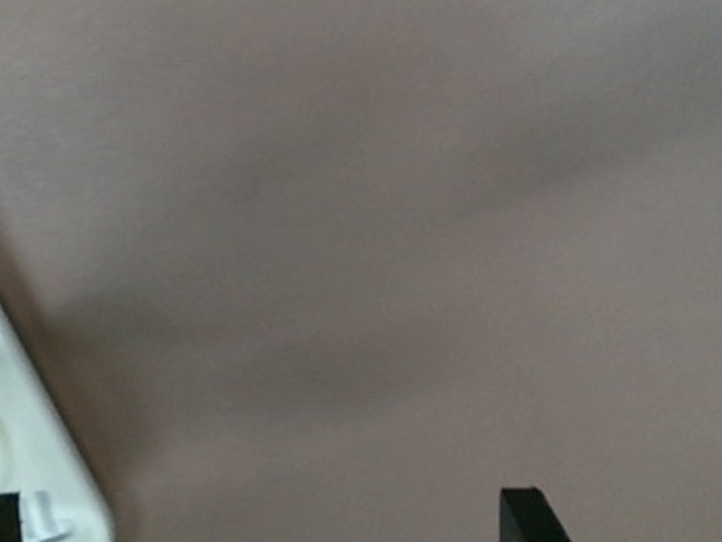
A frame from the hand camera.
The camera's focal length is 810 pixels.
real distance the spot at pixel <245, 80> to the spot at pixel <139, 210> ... 6.0 centimeters
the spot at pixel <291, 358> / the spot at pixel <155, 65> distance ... 11.2 centimeters
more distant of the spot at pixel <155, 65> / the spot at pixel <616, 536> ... the spot at pixel <616, 536>
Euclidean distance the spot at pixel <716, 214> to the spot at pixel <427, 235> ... 9.0 centimeters
